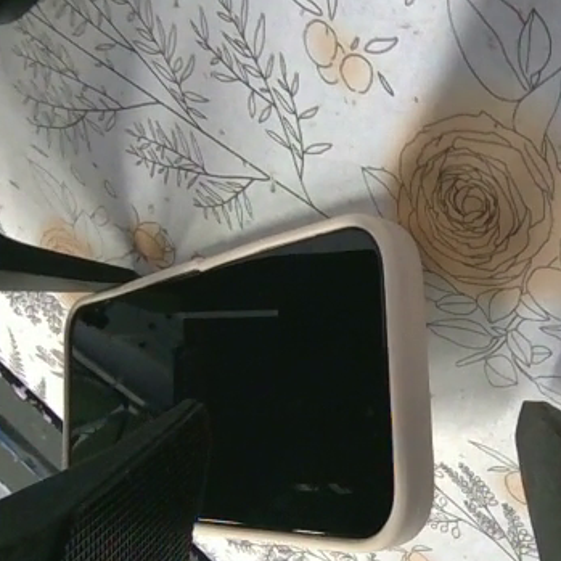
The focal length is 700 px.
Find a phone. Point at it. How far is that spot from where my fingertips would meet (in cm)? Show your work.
Where the fingertips would meet: at (364, 415), depth ≈ 14.9 cm
Phone: at (274, 330), depth ≈ 16.3 cm
Ahead = object depth - fingertip depth = 16.3 - 14.9 = 1.4 cm
Right of the fingertips ≈ -2.1 cm
Down from the fingertips ≈ -1.8 cm
Total distance = sqrt(ahead^2 + right^2 + down^2) = sqrt(1.4^2 + (-2.1)^2 + (-1.8)^2) = 3.1 cm
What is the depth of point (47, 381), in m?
0.323
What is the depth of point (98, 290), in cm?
22.2
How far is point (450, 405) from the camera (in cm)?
18.2
